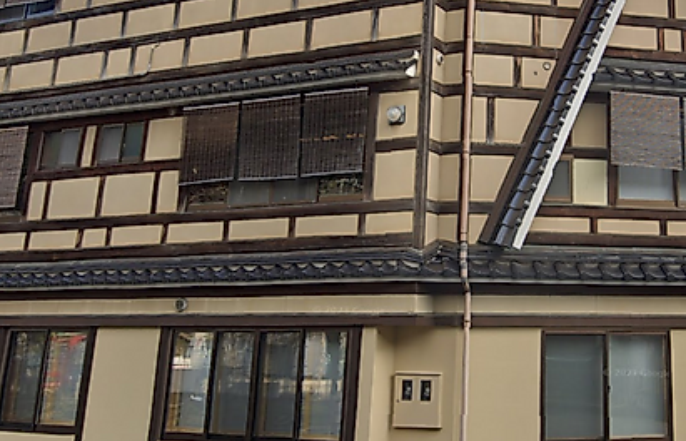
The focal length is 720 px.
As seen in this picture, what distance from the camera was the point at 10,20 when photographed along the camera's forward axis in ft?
45.9

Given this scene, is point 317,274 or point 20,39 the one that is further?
point 20,39

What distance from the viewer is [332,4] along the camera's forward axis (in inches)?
421

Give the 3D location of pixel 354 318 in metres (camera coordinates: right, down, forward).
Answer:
(0.18, 1.25, 9.41)

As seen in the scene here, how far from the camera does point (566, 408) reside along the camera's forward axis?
9.28 meters

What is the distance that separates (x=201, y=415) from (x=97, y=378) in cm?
193

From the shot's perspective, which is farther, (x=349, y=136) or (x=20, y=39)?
(x=20, y=39)

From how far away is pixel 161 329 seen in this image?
11.1m

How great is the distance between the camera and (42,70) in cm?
1336

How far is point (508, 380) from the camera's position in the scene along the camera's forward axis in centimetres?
923

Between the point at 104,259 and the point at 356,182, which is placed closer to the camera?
the point at 356,182

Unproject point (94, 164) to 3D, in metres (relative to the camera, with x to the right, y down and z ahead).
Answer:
(-4.00, -0.93, 12.56)

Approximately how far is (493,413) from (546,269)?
1955 millimetres

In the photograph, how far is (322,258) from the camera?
9.88m

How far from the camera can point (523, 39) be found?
9.98 meters

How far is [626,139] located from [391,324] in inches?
165

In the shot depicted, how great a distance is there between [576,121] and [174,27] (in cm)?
660

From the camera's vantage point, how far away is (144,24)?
12.4 metres

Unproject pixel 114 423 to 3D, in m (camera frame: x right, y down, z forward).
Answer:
(-3.22, 2.90, 11.14)

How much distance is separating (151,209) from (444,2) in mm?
5512

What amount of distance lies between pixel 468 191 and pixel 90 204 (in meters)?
6.36
